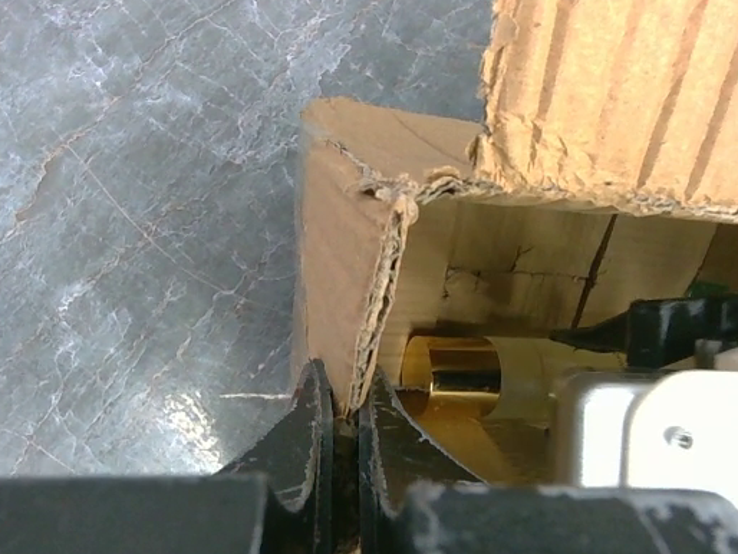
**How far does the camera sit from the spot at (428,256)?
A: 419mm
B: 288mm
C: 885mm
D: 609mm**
B

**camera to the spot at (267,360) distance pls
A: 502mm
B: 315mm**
B

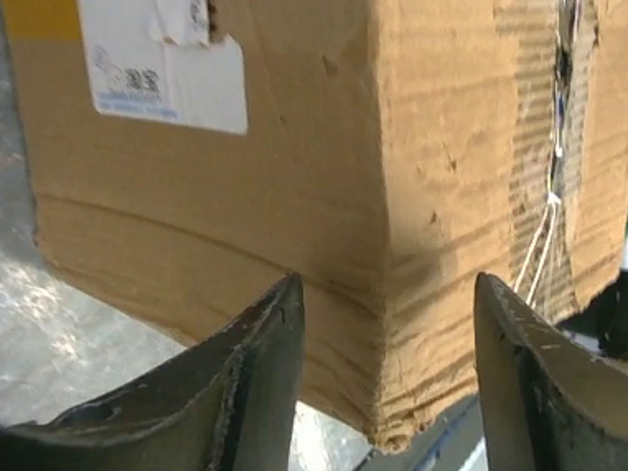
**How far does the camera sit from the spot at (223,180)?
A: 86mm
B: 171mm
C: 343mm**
B

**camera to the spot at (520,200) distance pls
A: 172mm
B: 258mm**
A

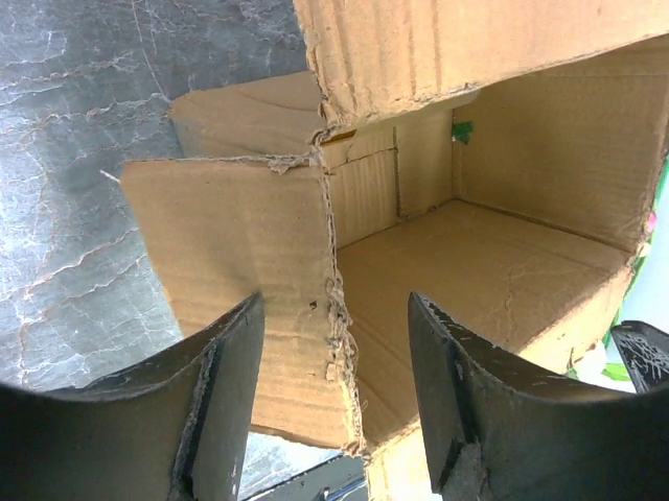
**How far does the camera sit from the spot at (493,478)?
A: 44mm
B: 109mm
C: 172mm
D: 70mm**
D

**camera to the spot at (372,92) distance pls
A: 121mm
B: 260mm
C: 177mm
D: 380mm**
A

